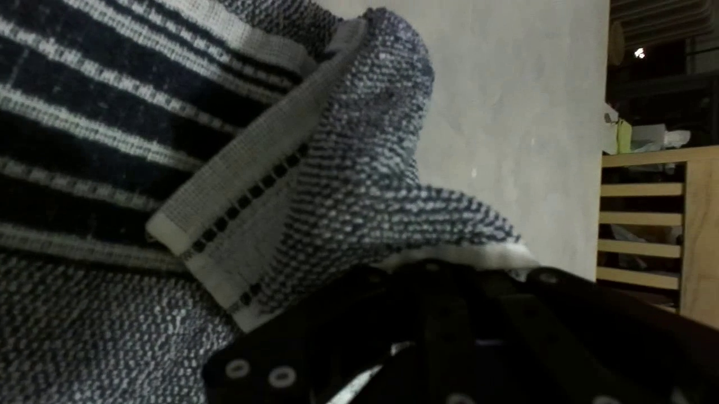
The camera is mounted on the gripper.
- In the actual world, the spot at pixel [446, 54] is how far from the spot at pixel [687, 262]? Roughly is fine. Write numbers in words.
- Eighty centimetres
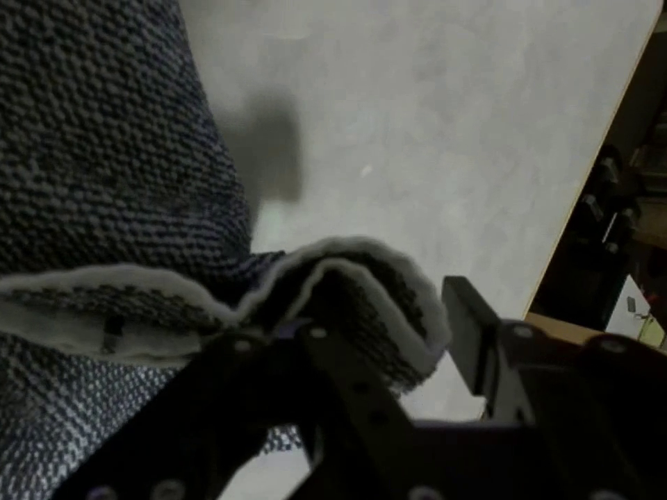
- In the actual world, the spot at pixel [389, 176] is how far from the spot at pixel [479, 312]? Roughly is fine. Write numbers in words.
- Seventeen centimetres
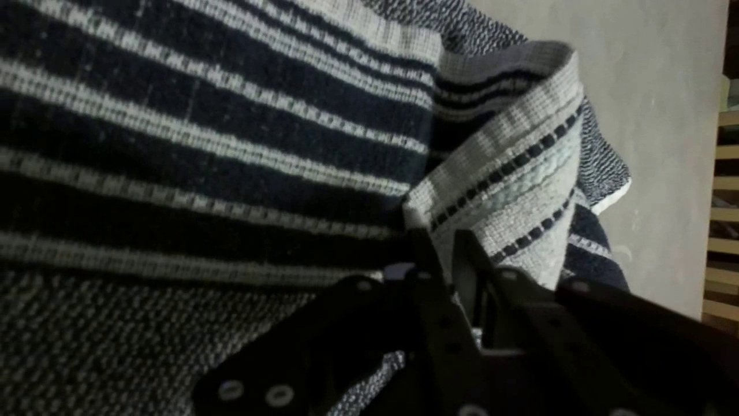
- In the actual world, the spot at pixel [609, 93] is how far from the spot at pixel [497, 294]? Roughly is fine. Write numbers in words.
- Twenty-nine centimetres
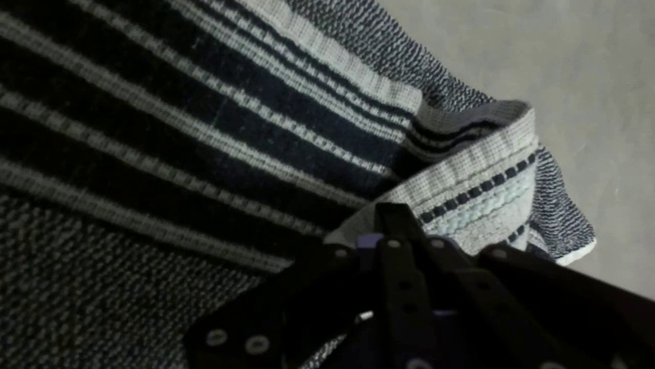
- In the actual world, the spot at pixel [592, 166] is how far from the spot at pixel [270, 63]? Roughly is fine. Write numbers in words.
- Thirty-four centimetres
